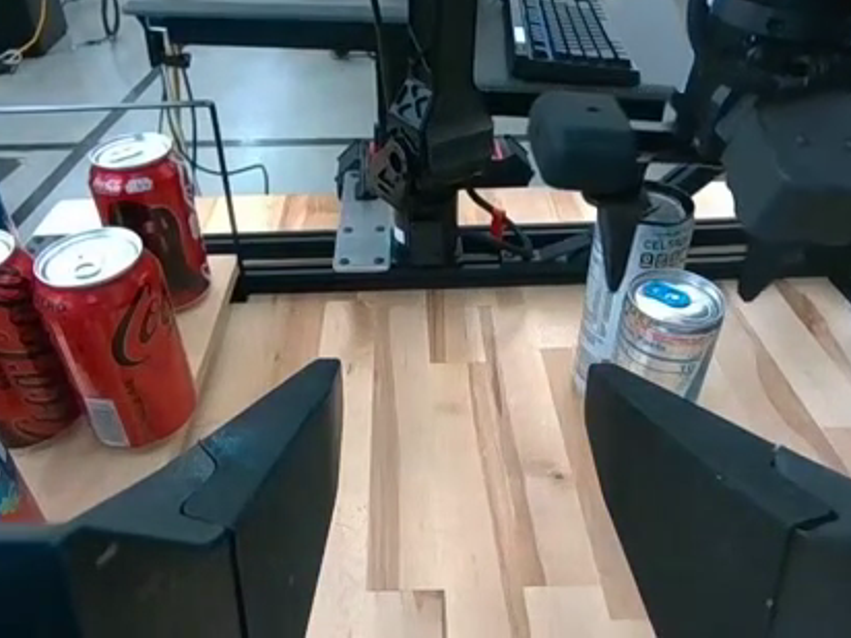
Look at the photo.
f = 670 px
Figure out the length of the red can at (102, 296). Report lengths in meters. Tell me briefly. Probably 0.126m.
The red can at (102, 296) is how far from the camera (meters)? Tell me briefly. Roughly 0.333m from the viewpoint.
